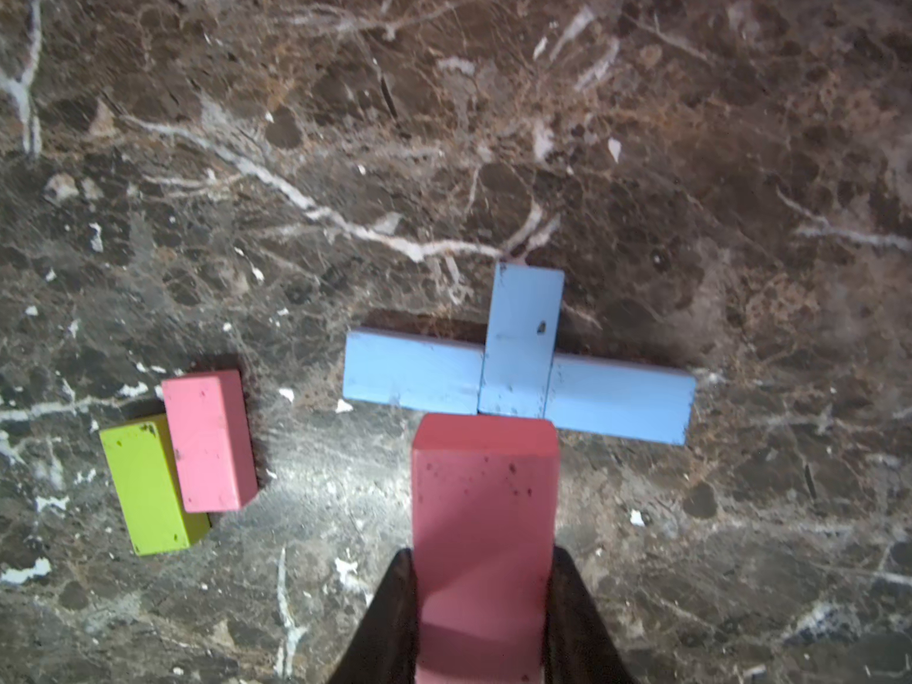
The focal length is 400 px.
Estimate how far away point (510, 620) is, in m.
0.082
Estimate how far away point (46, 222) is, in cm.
18.7
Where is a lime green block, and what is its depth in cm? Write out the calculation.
Location: (165, 528)
Endpoints: (137, 422), (176, 550)
Apparent size = sqrt((176 - 137)^2 + (550 - 422)^2) = 134 px
Physical size: about 6.0 cm
Distance from the camera = focal length * physical size / apparent size = 400 * 6.0 / 134 = 17.9 cm
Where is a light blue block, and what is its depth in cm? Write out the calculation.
Location: (525, 289)
Endpoints: (486, 336), (553, 346)
Apparent size = sqrt((553 - 486)^2 + (346 - 336)^2) = 68 px
Physical size: about 2.8 cm
Distance from the camera = focal length * physical size / apparent size = 400 * 2.8 / 68 = 16.5 cm
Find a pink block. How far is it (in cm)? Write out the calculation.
Location: (204, 401)
Endpoints: (199, 373), (221, 510)
Apparent size = sqrt((221 - 199)^2 + (510 - 373)^2) = 139 px
Physical size: about 6.1 cm
Distance from the camera = focal length * physical size / apparent size = 400 * 6.1 / 139 = 17.6 cm
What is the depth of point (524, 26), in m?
0.162
